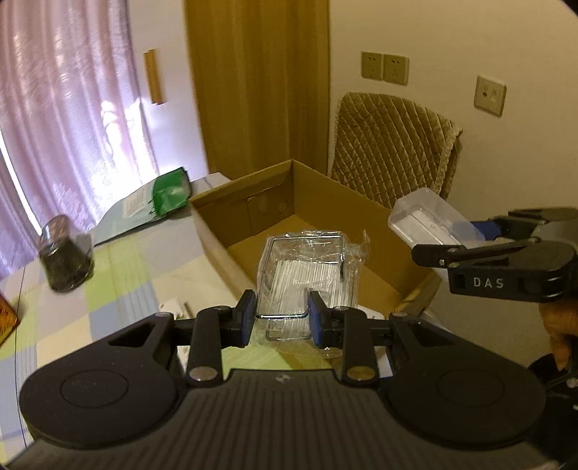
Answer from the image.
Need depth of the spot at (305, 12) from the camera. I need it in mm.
It's roughly 636 mm from the lens.
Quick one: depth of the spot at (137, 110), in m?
Its depth is about 1.126 m.
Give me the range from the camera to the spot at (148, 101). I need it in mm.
Roughly 1052 mm.
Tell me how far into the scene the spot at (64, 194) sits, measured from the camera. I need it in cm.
Estimated at 107.1 cm.
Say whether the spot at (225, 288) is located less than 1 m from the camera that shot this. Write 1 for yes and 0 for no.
1
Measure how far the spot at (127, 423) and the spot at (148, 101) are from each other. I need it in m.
Estimated: 1.349 m.
